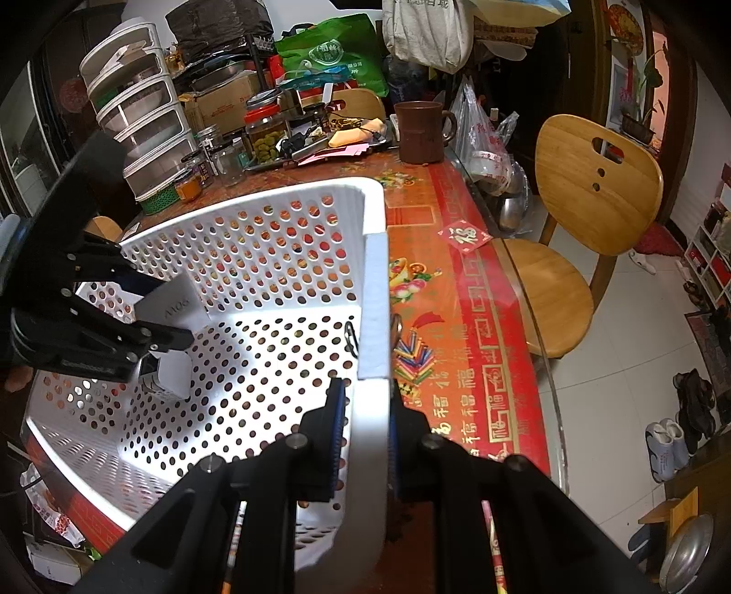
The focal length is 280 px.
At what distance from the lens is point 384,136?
519 millimetres

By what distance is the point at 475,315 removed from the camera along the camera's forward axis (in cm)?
24.0

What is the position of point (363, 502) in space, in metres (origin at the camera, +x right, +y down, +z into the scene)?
(0.000, 0.050, 0.062)

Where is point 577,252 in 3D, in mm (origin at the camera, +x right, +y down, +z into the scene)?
(1218, -343, 1219)

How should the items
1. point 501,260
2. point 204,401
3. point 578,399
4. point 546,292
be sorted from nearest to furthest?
point 204,401 < point 501,260 < point 546,292 < point 578,399

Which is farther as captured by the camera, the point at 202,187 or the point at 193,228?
the point at 202,187

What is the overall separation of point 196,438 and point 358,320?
177 mm

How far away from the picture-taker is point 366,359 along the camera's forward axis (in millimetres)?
88

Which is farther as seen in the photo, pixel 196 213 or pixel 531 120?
pixel 531 120

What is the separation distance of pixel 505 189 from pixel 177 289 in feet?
2.74

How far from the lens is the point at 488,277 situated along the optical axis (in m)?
0.27

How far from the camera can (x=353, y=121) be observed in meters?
0.59

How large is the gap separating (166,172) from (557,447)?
942 millimetres

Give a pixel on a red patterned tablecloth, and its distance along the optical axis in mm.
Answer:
(457, 293), 258 mm

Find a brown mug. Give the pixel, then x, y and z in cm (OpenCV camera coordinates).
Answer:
(421, 133), at (10.4, -32.0, 41.6)

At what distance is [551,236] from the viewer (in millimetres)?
763

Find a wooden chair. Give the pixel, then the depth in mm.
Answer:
[590,201], 532 mm

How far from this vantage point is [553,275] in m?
0.70

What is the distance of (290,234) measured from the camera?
0.20 meters

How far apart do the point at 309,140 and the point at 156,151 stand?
1.399 ft
